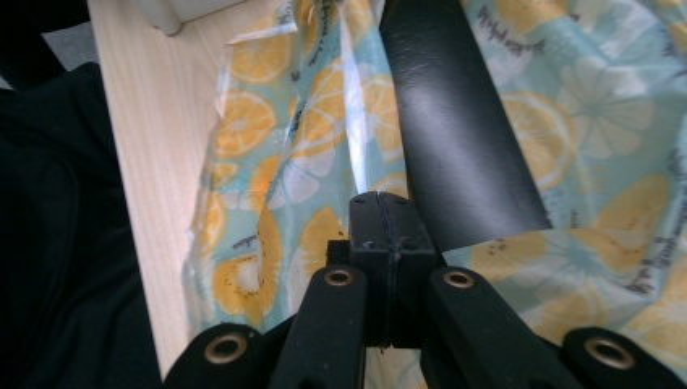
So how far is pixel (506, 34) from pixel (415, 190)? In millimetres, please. 97 millimetres
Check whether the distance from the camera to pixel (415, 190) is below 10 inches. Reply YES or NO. YES
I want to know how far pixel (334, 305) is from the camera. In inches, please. 2.4 inches
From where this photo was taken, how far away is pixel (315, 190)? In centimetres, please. 13.0 centimetres
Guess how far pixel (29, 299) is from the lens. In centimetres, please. 23.4 centimetres
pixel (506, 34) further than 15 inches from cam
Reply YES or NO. NO
